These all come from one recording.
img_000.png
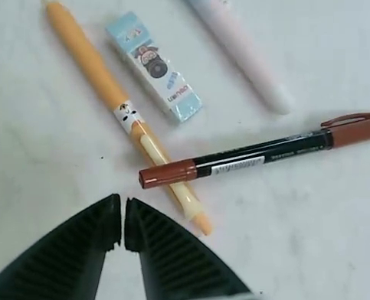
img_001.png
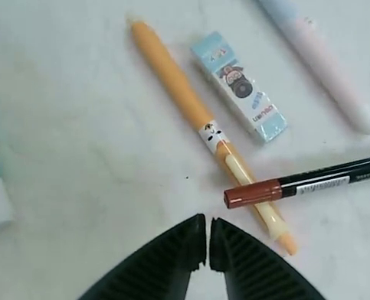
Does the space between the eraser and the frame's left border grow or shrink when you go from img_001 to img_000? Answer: shrink
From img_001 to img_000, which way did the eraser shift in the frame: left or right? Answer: left
